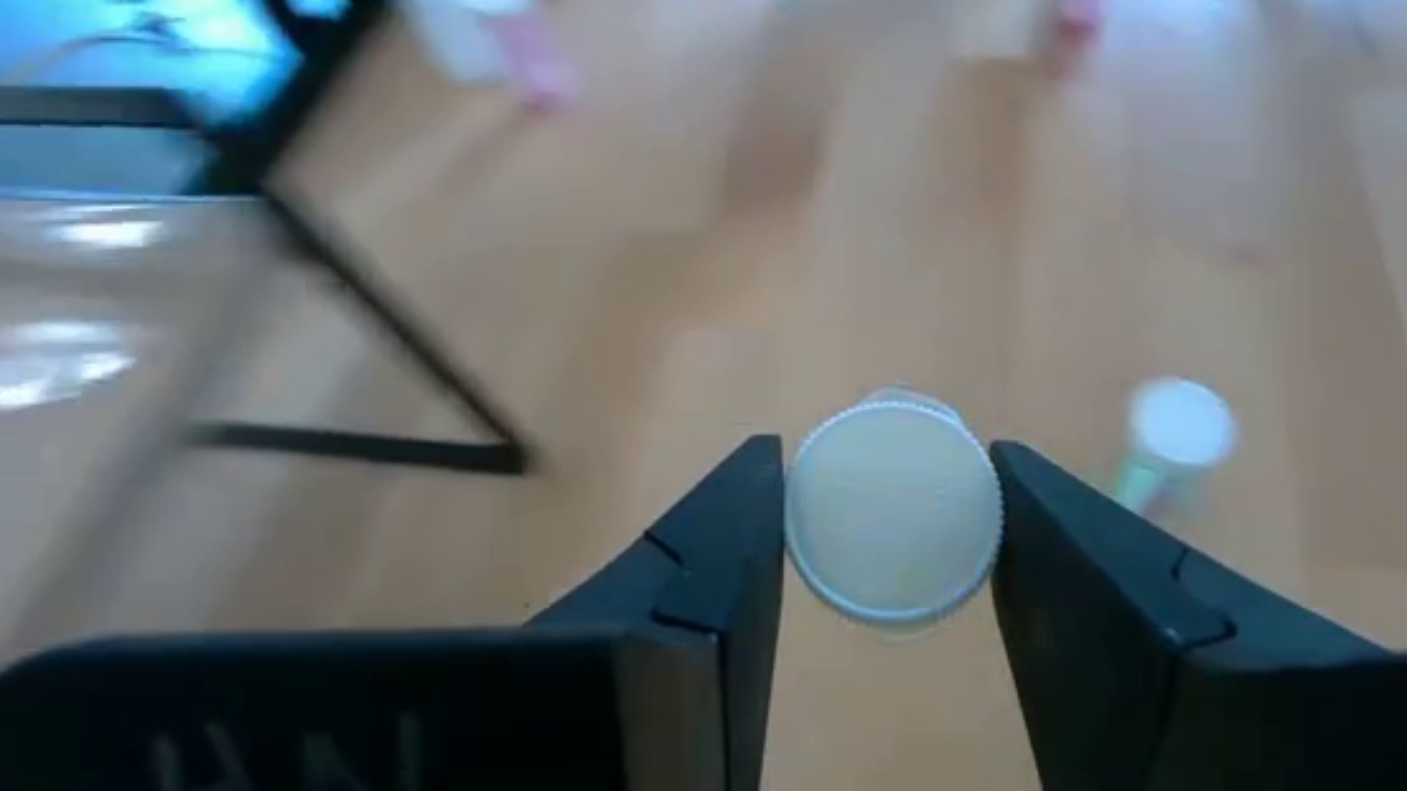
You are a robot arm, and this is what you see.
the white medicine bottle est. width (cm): 2.6
